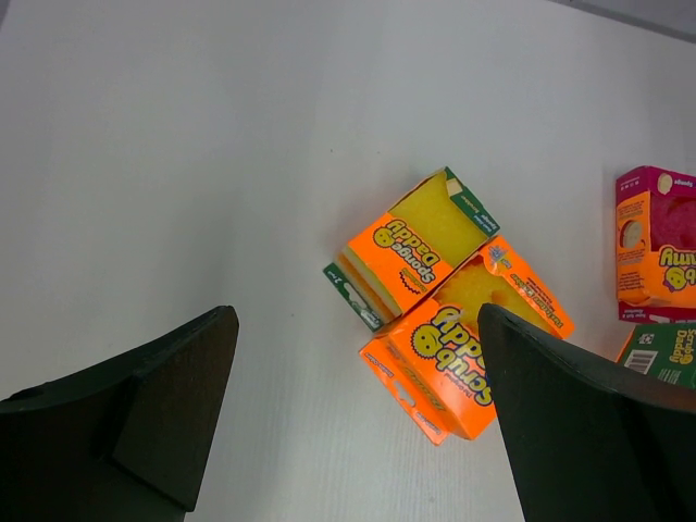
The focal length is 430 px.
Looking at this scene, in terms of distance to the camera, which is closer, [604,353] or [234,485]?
[234,485]

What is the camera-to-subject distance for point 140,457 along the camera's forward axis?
8.6 cm

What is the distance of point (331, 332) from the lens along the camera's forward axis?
353 millimetres

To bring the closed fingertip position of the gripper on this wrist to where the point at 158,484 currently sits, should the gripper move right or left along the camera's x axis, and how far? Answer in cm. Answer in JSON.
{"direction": "left", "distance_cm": 4.4}

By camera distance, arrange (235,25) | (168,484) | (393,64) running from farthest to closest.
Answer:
(393,64)
(235,25)
(168,484)

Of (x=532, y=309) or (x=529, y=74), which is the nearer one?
(x=532, y=309)

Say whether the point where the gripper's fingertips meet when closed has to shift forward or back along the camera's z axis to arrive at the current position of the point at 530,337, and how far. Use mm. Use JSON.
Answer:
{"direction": "back", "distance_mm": 41}

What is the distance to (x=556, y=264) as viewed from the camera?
0.414m

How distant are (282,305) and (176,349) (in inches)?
9.78

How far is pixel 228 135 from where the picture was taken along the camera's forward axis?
372mm

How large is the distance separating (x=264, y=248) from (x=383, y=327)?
119 mm

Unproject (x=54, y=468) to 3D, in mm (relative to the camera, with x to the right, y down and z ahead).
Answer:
(-45, 31, 63)

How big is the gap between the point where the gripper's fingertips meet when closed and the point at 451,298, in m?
0.207

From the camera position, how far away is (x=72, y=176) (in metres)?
0.337

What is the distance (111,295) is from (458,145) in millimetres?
336

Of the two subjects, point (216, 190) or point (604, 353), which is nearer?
point (216, 190)

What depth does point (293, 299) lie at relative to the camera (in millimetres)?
352

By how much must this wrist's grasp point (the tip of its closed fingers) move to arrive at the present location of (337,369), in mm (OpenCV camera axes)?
(-14, 69, 199)

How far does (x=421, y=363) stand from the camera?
1.051ft

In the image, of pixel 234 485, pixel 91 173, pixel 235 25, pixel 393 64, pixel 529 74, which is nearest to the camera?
pixel 234 485

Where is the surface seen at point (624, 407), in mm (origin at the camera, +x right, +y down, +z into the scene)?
(44, 23, 68)

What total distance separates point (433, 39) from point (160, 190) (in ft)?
1.030

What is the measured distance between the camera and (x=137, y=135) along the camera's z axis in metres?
0.355

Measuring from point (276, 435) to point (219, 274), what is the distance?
135mm

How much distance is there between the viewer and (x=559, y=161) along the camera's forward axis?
44.3 centimetres

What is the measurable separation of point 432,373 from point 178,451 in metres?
0.243

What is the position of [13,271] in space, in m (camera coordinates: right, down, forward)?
(-0.253, 0.007, 0.313)
